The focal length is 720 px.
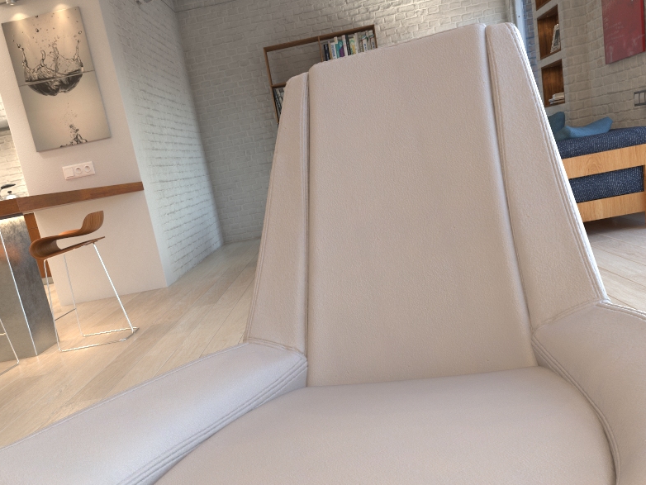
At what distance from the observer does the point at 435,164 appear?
1.35 meters

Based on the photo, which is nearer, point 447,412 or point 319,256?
point 447,412

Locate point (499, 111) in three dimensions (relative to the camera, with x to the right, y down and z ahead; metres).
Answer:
(0.31, -0.22, 1.34)

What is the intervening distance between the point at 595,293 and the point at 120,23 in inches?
244

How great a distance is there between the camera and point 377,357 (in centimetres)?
134

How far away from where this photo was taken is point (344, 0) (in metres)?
9.33

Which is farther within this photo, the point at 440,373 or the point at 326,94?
the point at 326,94

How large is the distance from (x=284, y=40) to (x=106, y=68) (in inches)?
142

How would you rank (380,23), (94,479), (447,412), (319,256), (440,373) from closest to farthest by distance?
(94,479) < (447,412) < (440,373) < (319,256) < (380,23)

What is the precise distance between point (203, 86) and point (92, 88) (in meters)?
3.39

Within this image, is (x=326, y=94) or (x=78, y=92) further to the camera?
(x=78, y=92)

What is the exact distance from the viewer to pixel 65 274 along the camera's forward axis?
251 inches

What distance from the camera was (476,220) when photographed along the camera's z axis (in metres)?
1.30

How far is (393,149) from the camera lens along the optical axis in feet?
4.57

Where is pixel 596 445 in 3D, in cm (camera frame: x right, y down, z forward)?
(33, 24, 84)

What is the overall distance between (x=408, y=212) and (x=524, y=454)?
60 centimetres

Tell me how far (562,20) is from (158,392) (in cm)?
631

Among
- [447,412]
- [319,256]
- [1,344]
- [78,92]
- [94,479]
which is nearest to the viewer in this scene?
[94,479]

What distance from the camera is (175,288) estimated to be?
616 centimetres

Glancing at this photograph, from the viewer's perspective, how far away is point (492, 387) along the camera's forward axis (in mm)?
1125

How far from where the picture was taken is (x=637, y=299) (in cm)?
314

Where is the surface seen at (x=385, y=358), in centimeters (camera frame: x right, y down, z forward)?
(12, 22, 134)

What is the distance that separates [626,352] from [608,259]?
3.35 meters
